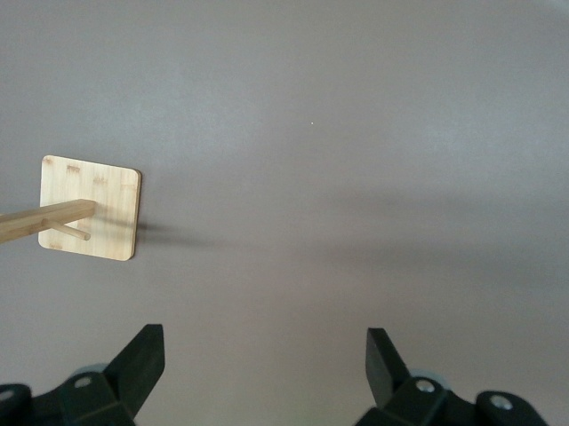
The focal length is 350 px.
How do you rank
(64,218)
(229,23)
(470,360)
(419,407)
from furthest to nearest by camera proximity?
(470,360), (229,23), (64,218), (419,407)

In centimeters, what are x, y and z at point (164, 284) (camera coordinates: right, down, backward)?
(-21.9, 12.1, -61.4)

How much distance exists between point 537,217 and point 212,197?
567 millimetres

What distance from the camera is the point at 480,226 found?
1.964ft

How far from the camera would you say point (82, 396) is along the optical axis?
0.101m

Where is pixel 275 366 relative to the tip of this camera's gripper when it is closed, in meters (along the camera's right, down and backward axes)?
(-0.012, 0.218, -0.477)

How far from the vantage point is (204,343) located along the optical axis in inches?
24.91

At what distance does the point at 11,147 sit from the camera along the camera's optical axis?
1.884ft

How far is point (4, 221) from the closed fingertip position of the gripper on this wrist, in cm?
39.3

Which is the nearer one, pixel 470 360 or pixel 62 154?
pixel 62 154

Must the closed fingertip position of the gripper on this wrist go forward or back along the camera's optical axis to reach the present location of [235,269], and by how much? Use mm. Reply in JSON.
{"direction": "forward", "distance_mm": 446}

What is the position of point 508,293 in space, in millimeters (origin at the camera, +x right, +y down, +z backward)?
(400, 139, -619)

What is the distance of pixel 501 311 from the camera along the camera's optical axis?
0.624m

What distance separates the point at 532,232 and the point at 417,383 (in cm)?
63.0

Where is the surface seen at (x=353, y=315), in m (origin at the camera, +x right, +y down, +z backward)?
(0.120, 0.179, -0.624)

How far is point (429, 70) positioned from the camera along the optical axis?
1.825ft

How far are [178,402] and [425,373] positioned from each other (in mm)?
472

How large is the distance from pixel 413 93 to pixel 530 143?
0.217 metres

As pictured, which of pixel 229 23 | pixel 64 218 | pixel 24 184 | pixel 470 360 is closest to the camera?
pixel 64 218

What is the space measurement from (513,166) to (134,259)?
67.5 cm

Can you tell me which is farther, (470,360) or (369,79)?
(470,360)

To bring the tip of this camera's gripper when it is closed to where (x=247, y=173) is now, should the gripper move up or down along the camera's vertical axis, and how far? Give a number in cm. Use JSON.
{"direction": "up", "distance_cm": 13.5}

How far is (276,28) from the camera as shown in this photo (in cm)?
54.5

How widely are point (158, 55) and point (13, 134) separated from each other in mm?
279

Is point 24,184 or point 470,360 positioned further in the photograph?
point 470,360

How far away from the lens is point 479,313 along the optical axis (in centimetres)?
62.5

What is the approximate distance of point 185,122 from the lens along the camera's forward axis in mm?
568
